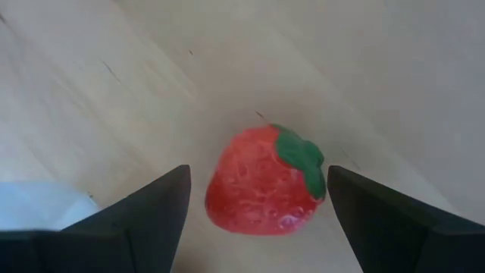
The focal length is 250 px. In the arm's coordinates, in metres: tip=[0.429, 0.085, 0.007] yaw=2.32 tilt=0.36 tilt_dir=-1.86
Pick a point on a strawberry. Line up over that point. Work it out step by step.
Strawberry: at (265, 190)
Spot straight below the gripper: (268, 178)
Error right in the image ~ 0.001 m
Error up in the image ~ -0.001 m
Image right, in the arm's axes = (cos(yaw), sin(yaw)) = (cos(2.32), sin(2.32)) = (-0.681, 0.732)
Image up, in the arm's axes = (-sin(yaw), cos(yaw)) = (-0.732, -0.681)
Move = error right * image right + error up * image up = 0.001 * (-0.681, 0.732) + (-0.001) * (-0.732, -0.681) = (0.000, 0.001) m
Goal = tip + move = (0.429, 0.085) + (0.000, 0.001) = (0.429, 0.086) m
Distance to move = sqrt(0.000**2 + 0.001**2) = 0.001 m
Lined up to begin with (within 0.02 m)? 0.001 < 0.02, so yes
